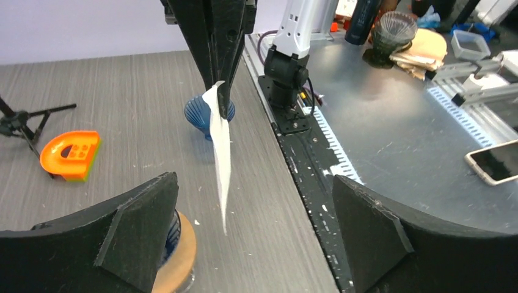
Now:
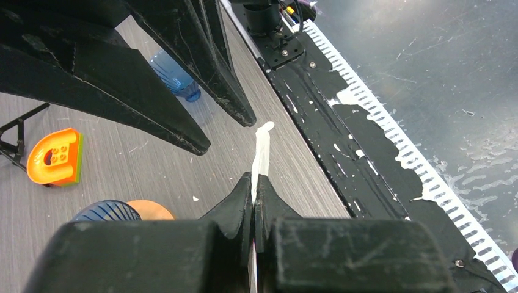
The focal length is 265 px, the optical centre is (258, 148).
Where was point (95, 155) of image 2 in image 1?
[109, 161]
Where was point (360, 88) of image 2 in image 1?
[348, 167]
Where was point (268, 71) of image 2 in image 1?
[279, 135]
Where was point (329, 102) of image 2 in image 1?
[323, 171]
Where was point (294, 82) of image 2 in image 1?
[298, 148]
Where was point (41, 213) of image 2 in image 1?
[37, 201]
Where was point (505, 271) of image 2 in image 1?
out of view
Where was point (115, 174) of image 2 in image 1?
[124, 183]
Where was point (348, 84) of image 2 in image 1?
[340, 162]
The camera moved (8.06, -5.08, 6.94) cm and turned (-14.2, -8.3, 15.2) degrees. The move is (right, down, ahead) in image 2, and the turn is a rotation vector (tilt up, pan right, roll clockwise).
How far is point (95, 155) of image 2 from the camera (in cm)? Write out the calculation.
Same point in image 1: (109, 161)
Lens distortion: small
Without the rotation = (109, 161) rotated by (14.2, 8.3, -15.2) degrees = (155, 128)
Disparity in x = 155 - 95 = 60 px
Pixels from centre = 155 - 258 = -103 px
Depth = (focal length * move right - pixels from centre * move ahead) / disparity = (265 * 8.06 - (-103) * 6.94) / 60 = (2135.9 - (-714.82)) / 60 = 2850.72 / 60 = 47.5 cm
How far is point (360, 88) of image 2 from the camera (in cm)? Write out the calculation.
Same point in image 1: (348, 167)
Lens distortion: small
Without the rotation = (348, 167) rotated by (14.2, 8.3, -15.2) degrees = (389, 68)
Disparity in x = 389 - 360 = 29 px
Pixels from centre = 389 - 258 = 131 px
Depth = (focal length * move right - pixels from centre * move ahead) / disparity = (265 * 8.06 - 131 * 6.94) / 29 = (2135.9 - 909.14) / 29 = 1226.76 / 29 = 42.3 cm
